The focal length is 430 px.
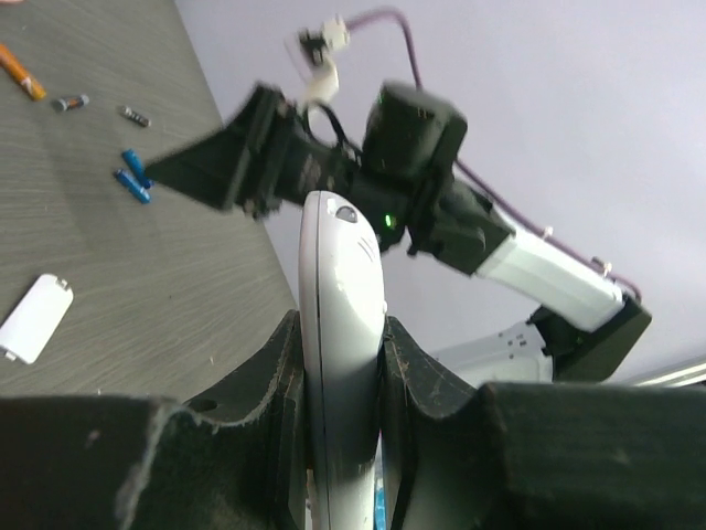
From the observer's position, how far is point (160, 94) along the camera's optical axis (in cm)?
57.8

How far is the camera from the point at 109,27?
20.10 inches

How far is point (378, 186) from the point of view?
34.6cm

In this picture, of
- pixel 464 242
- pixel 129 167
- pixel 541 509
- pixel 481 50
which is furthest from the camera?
pixel 481 50

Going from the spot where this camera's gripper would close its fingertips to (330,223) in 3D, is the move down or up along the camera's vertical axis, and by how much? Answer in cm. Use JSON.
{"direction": "up", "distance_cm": 2.8}

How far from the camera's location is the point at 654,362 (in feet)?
2.591

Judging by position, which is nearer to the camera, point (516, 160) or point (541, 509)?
point (541, 509)

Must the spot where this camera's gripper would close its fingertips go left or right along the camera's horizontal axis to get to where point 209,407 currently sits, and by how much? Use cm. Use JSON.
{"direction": "left", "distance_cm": 2.0}

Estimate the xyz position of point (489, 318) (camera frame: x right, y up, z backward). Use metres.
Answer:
(0.252, -0.095, -0.808)

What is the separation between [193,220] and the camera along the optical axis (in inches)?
21.17

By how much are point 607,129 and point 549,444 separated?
34.37 inches

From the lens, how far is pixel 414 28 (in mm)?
761

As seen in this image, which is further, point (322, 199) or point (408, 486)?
point (322, 199)

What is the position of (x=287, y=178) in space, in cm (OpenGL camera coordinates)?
(-5.3, 7.0, -34.2)

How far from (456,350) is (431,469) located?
1.611 feet

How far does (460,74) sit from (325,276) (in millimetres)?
780

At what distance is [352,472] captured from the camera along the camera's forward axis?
0.101 meters

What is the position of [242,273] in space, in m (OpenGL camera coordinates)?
(-0.160, -0.008, -0.621)

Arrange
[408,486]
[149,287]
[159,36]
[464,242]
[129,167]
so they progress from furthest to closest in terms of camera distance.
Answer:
[159,36] → [129,167] → [149,287] → [464,242] → [408,486]

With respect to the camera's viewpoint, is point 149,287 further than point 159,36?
No

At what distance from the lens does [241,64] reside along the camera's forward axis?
2.616ft

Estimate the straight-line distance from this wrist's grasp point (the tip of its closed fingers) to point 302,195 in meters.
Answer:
0.214

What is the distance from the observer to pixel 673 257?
2.505ft

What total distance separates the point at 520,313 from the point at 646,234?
261 mm

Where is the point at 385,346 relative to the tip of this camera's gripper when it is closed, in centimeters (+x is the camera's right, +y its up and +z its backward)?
(1.1, -0.2, 4.0)

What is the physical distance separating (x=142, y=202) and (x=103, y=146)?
6.3 cm

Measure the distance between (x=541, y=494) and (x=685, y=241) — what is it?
929 mm
